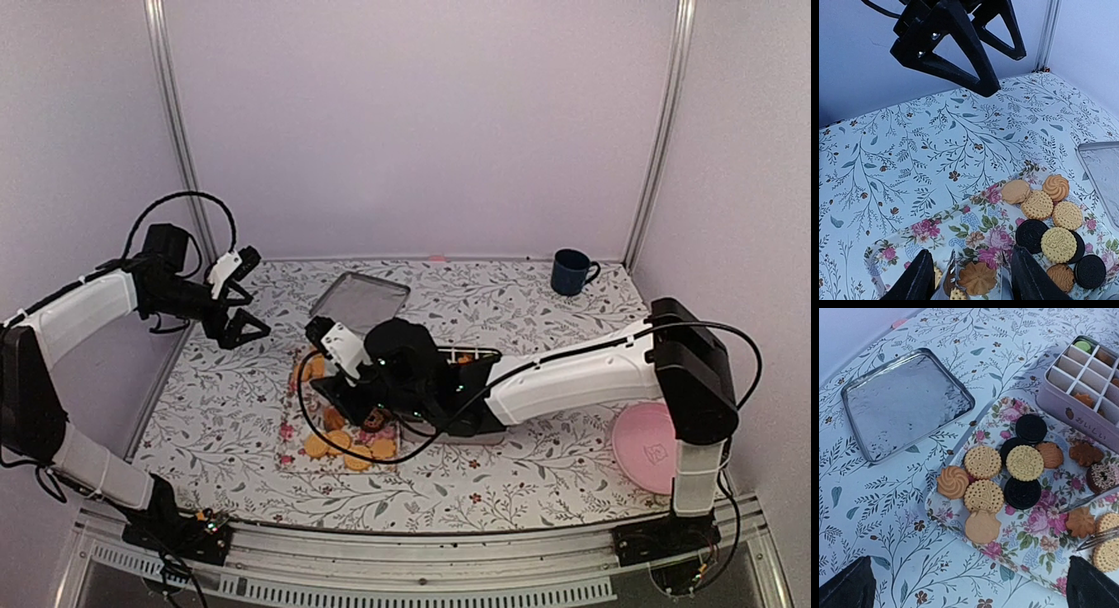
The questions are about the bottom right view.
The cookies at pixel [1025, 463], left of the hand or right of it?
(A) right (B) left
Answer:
(A)
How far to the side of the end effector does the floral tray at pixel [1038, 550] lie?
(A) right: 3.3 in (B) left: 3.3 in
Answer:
(A)
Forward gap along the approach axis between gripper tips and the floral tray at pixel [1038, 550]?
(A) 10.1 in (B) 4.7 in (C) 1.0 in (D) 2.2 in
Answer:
(B)
